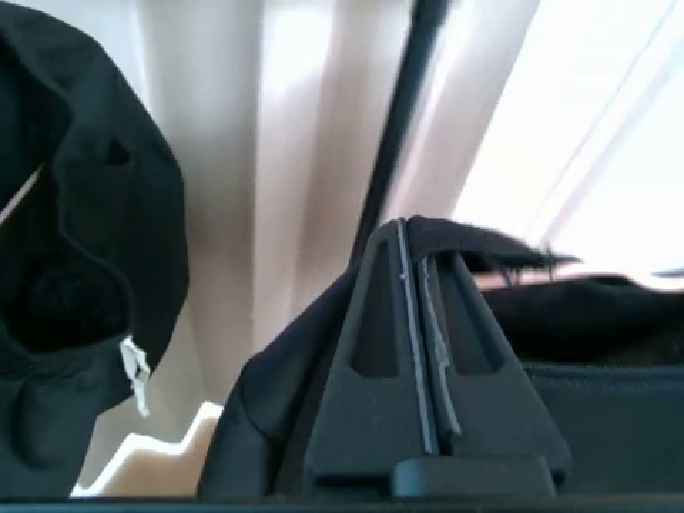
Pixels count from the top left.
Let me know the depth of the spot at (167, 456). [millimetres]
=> It's about 1137 millimetres away.
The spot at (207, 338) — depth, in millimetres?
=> The depth is 891 millimetres.
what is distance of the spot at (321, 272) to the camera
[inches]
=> The spot at (321, 272) sits about 34.4 inches away.
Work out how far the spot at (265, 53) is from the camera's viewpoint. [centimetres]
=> Approximately 51.5 centimetres.
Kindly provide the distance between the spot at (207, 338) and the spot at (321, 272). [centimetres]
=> Close to 25.1 centimetres.
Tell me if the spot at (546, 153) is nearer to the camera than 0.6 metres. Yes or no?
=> no
